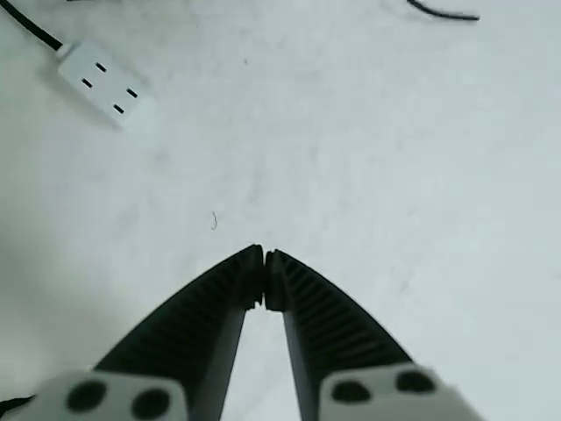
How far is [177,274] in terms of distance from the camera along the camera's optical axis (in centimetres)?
26.9

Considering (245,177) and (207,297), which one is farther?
(245,177)

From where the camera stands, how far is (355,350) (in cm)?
9.0

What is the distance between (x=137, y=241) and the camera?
261 millimetres

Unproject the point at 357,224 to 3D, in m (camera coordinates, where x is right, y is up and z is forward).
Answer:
(0.051, -0.010, 0.296)

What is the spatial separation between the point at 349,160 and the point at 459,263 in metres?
0.13

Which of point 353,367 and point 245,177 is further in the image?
point 245,177

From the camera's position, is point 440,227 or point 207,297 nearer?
point 207,297

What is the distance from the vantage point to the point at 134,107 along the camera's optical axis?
0.816 ft

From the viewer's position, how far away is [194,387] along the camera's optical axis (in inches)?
3.11

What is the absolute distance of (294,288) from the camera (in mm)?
111

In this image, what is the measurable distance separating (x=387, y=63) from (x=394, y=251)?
0.460 ft

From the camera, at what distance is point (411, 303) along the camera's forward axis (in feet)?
1.03

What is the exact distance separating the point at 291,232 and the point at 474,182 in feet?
0.51

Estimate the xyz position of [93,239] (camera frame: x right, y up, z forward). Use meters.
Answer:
(-0.125, -0.018, 0.254)

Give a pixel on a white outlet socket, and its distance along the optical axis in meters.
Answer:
[99,81], 0.236 meters

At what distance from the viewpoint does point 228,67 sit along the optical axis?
10.37 inches

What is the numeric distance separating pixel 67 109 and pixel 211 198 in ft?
0.34
